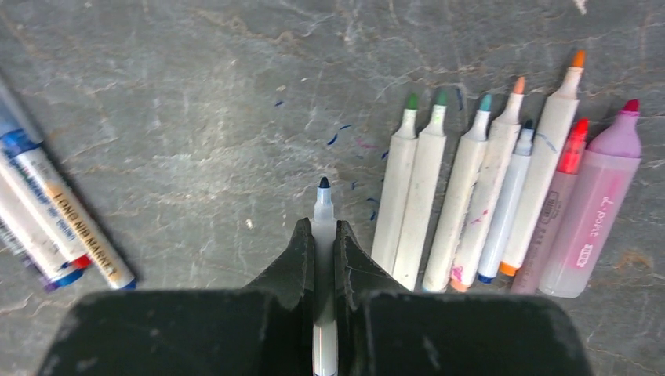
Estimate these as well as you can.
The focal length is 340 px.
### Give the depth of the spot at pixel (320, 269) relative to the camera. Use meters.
0.108m

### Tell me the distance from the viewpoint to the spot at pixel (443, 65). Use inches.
6.1in

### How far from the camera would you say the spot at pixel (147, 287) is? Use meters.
0.205m

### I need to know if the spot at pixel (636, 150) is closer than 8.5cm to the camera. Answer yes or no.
no

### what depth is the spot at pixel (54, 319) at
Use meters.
0.216m

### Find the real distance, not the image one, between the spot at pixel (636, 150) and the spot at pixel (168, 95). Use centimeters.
22.1cm

